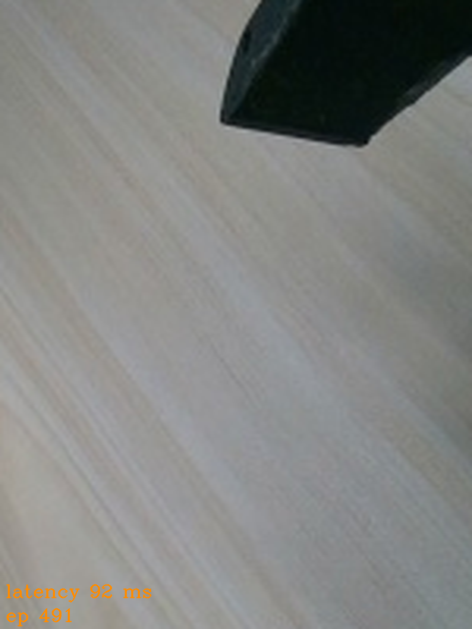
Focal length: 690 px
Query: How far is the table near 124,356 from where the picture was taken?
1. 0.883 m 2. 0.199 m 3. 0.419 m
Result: 2.
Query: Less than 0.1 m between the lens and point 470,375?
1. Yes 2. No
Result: 2.
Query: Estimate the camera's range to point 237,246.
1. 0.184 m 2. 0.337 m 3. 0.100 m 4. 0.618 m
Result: 1.
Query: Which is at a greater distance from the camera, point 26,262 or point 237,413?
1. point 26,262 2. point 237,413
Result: 1.
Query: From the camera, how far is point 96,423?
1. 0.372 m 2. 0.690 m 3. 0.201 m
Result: 3.
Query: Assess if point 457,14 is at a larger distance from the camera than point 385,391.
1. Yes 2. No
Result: 2.
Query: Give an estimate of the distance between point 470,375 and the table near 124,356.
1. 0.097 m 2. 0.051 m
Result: 1.
